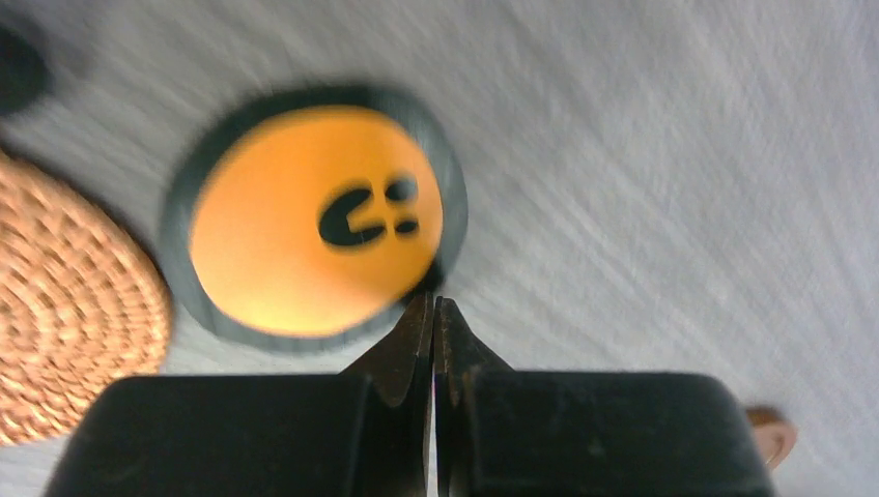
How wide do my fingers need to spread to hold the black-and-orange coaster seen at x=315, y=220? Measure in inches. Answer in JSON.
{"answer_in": 3.3}

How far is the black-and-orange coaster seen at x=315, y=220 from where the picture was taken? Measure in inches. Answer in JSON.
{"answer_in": 4.8}

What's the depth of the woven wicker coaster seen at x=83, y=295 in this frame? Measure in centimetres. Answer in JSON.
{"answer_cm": 11.4}

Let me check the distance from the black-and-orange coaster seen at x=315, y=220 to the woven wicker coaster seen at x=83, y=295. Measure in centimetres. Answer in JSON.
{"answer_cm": 6.2}

